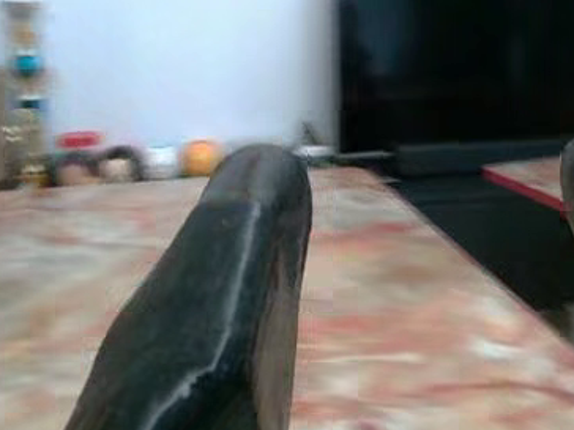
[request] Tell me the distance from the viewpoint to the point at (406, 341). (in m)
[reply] The point at (406, 341) sits about 0.505 metres away.
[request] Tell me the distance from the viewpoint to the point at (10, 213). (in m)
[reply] The point at (10, 213) sits about 0.946 metres away.
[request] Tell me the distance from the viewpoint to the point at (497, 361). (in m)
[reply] The point at (497, 361) sits about 0.465 metres away.
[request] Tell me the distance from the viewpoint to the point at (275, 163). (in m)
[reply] The point at (275, 163) sits about 0.088 metres away.
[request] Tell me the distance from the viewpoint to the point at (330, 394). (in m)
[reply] The point at (330, 394) sits about 0.441 metres away.
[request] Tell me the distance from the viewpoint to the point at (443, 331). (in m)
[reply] The point at (443, 331) sits about 0.515 metres away.
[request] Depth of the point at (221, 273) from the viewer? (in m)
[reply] About 0.064 metres.
